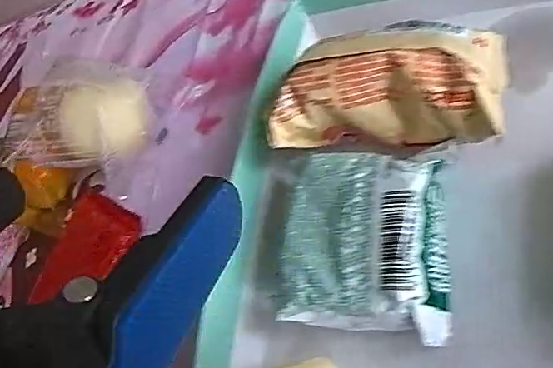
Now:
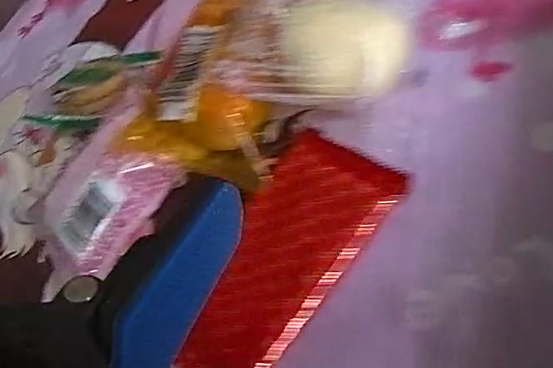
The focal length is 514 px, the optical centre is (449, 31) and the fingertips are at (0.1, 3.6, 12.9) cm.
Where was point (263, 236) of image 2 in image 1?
[62, 269]
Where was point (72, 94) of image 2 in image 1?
out of view
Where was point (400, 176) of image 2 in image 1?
[137, 217]
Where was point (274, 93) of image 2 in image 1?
[62, 161]
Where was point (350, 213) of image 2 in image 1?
[104, 249]
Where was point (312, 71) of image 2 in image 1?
[71, 142]
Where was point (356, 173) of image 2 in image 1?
[112, 217]
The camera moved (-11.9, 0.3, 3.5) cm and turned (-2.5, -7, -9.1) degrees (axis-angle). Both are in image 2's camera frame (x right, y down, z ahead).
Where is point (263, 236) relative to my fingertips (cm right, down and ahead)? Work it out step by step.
Same point in image 1: (62, 269)
Lens distortion: too large to triangulate
Depth by eye ≈ 18.2 cm
Right of the camera ≈ -7.3 cm
Down from the camera ≈ 8.1 cm
Offset = (right, down, depth) - fingertips = (-7.3, 8.1, 18.2) - (0.1, 3.6, 12.9) = (-7.4, 4.5, 5.3) cm
Between the fingers? no
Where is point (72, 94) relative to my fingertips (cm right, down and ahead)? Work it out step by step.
Same point in image 1: out of view, so can't triangulate
Depth by eye ≈ 22.3 cm
Right of the camera ≈ -20.5 cm
Down from the camera ≈ 3.4 cm
Offset = (right, down, depth) - fingertips = (-20.5, 3.4, 22.3) - (0.1, 3.6, 12.9) = (-20.6, -0.2, 9.4) cm
Between the fingers? no
